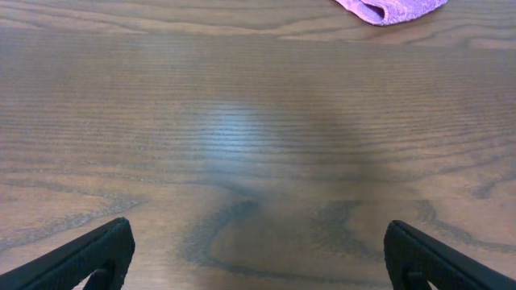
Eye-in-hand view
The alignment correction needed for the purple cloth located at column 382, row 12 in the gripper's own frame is 15 centimetres to the right and 9 centimetres up.
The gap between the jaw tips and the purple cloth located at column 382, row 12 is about 33 centimetres.
